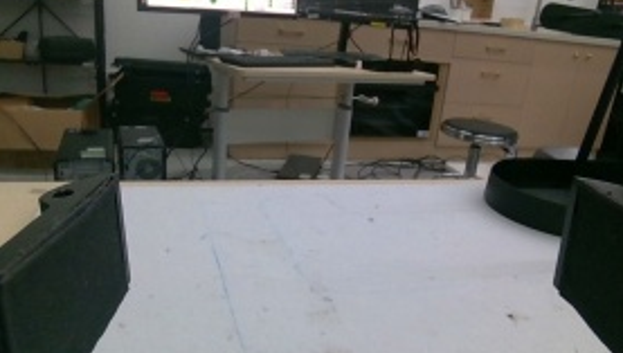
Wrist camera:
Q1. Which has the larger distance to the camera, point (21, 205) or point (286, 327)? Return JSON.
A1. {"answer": "point (21, 205)"}

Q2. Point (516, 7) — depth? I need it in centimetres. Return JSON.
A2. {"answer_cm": 337.4}

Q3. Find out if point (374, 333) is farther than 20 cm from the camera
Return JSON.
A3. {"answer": true}

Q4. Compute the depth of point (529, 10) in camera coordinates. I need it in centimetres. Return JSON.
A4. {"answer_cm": 340.4}

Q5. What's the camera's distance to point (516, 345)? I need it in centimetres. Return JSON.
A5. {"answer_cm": 27.8}

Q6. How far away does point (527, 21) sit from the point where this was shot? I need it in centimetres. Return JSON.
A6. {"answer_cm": 342.7}

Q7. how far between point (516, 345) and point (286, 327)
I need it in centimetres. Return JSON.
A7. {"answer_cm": 12.9}

